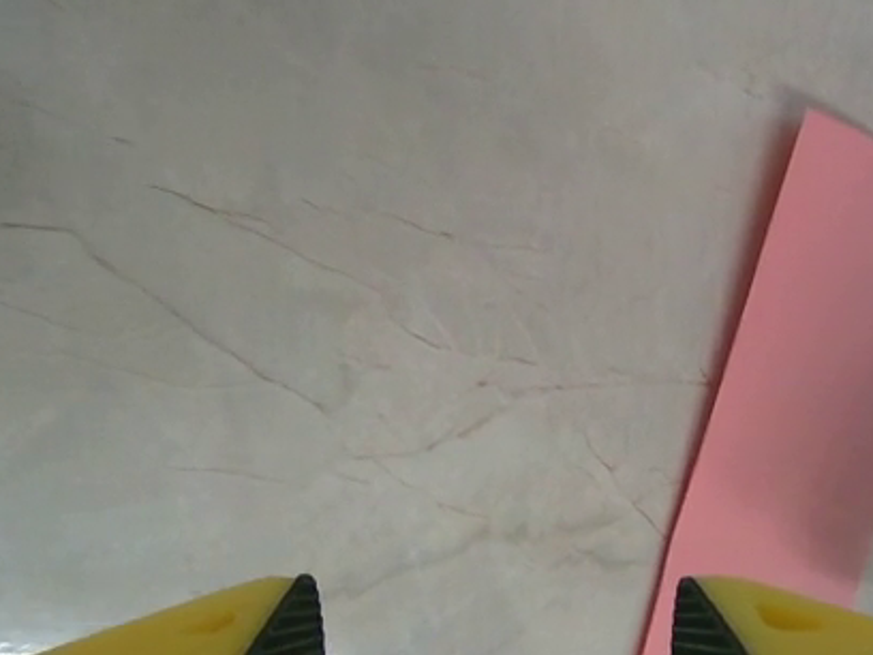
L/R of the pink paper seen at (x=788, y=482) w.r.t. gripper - Right.
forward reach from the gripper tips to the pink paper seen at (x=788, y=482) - 5.7 inches.
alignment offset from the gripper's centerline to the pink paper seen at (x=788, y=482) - Right: 3.7 inches, down: 3.7 inches.
